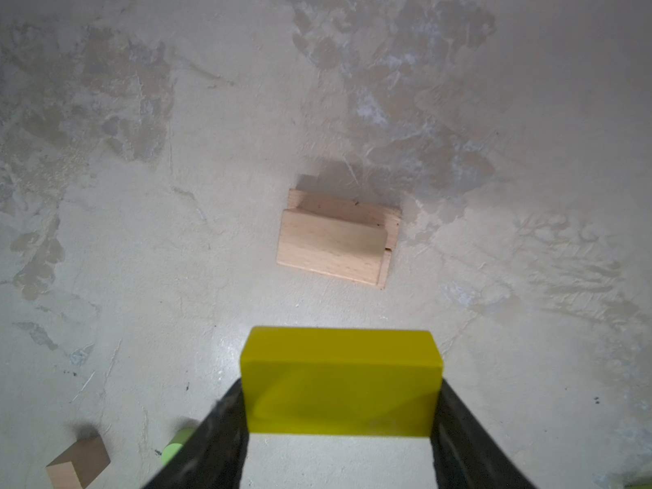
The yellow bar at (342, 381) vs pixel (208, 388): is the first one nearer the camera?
yes

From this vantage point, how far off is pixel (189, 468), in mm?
approximately 62 mm

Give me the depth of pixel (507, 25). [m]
approximately 0.163 m

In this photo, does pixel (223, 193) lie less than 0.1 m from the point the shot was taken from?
no

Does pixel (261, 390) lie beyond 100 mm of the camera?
no

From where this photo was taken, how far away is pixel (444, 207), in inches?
approximately 7.2 in

